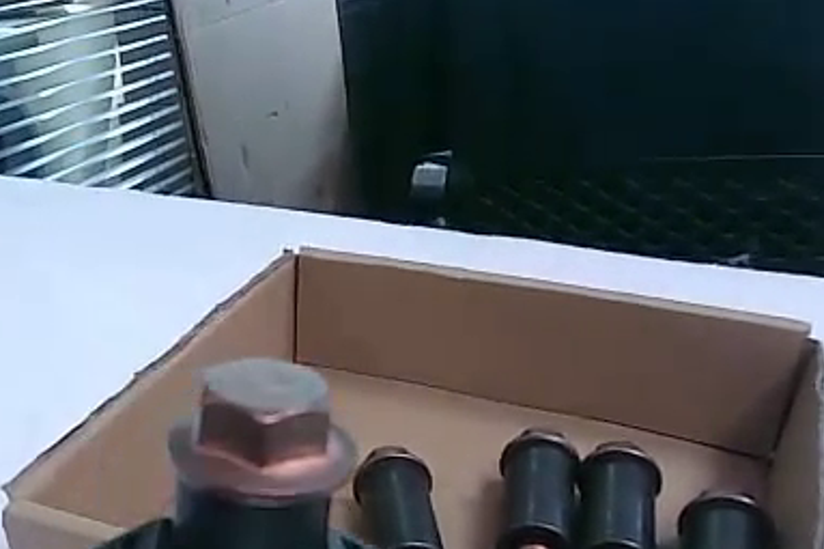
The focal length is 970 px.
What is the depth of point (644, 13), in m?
0.629
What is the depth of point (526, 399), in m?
0.296
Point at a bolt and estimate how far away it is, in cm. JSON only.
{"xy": [541, 461], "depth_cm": 24.4}
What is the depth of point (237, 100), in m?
1.090
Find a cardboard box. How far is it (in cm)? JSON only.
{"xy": [444, 362], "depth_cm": 30.5}
